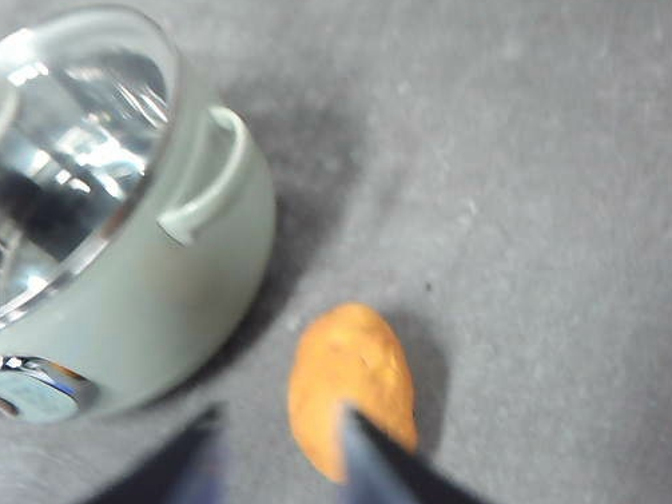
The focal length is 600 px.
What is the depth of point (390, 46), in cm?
46.0
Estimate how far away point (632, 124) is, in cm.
34.3
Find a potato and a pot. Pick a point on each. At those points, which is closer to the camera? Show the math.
Potato: at (353, 380), depth ≈ 28.6 cm
Pot: at (167, 304), depth ≈ 32.5 cm
Depths: 28.6 < 32.5
Closer to the camera: potato
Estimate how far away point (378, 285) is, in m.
0.369
